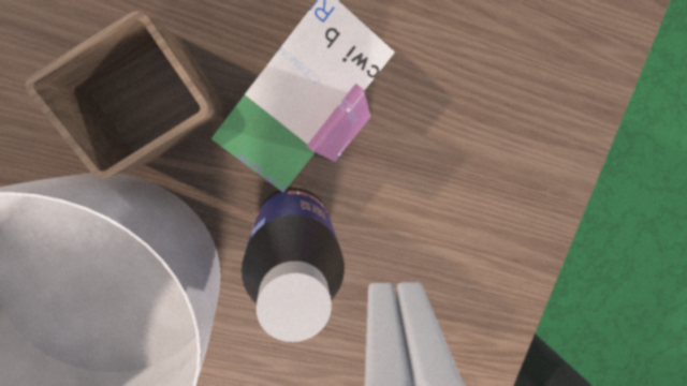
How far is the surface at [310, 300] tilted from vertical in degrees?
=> 90 degrees.
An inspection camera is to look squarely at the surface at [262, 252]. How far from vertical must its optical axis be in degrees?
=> 63 degrees.
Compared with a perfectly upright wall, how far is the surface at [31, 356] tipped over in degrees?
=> 6 degrees.
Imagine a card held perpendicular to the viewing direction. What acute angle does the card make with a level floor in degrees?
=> 14 degrees.
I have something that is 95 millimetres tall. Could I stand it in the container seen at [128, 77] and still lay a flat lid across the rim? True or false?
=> False.
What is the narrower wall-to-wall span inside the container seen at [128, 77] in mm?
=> 52 millimetres.
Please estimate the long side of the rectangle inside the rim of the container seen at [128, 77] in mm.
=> 62 millimetres.
